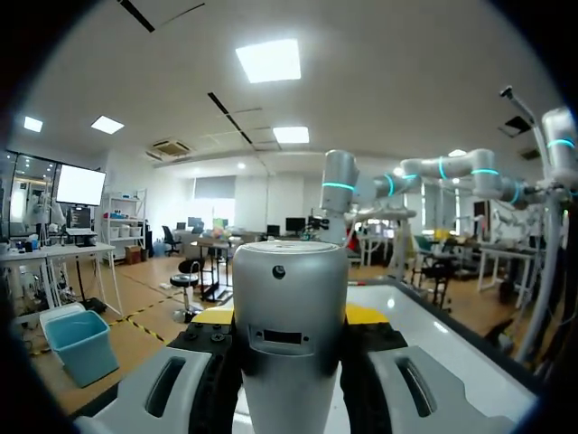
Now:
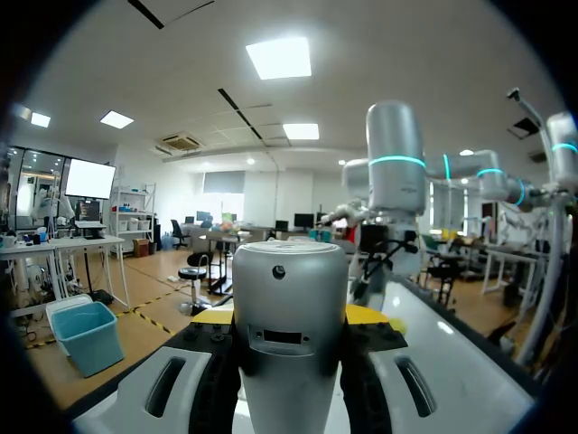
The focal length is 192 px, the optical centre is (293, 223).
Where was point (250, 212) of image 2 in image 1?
[241, 217]
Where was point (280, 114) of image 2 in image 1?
[270, 118]
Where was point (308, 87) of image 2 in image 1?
[297, 90]
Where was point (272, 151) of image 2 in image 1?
[262, 155]
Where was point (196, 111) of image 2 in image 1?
[186, 116]
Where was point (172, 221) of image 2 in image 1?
[164, 227]
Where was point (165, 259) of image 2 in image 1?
[157, 266]
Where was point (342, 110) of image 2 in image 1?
[332, 113]
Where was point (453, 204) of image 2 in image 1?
[445, 204]
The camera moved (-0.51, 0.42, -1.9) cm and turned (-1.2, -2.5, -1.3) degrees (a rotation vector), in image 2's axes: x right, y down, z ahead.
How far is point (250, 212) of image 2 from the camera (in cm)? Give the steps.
Same point in image 1: (241, 217)
Lens distortion: small
Corrected for the turn = (241, 217) rotated by (1.2, 2.5, 1.3) degrees = (250, 212)
Parallax in x = 250 - 250 = 0 px, too small to triangulate
Depth by eye ≈ 505.4 cm
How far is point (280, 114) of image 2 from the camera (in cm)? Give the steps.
Same point in image 1: (270, 118)
Lens distortion: too large to triangulate
Depth by eye ≈ 265.4 cm
